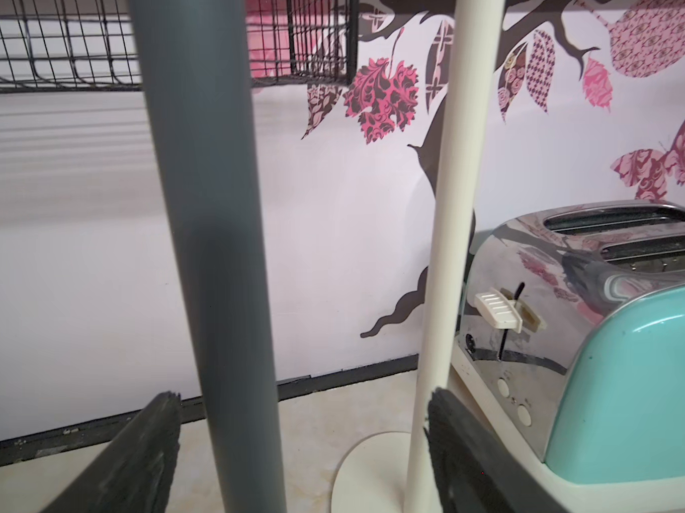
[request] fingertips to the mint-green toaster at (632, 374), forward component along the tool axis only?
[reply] 9.6cm.
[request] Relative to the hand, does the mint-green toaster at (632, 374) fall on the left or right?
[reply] Right.
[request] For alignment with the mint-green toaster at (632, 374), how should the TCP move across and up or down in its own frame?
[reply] 22.6cm right / 10.2cm down.
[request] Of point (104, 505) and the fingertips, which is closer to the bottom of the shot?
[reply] Point (104, 505).
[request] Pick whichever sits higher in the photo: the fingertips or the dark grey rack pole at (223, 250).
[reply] The dark grey rack pole at (223, 250).
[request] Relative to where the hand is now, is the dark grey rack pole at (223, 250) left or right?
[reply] Left.
